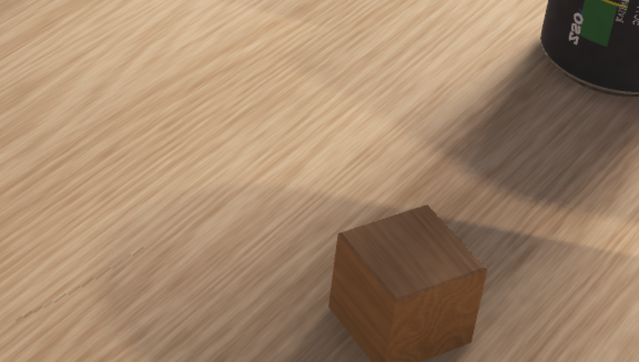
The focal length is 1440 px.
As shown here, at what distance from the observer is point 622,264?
41.9 cm

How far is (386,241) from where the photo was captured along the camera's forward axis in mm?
375

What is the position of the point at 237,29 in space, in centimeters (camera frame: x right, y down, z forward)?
(-2.8, -5.2, 49.5)

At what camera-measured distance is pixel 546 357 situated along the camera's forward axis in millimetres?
387

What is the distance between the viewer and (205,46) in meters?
0.486

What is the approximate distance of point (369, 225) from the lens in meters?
0.379

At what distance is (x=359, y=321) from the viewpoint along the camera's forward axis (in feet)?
1.243

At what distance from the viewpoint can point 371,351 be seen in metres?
0.378

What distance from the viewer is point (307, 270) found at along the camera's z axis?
0.405 m

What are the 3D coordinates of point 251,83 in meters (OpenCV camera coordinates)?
(-0.022, -0.032, 0.471)

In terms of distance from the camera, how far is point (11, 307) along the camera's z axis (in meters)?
0.384
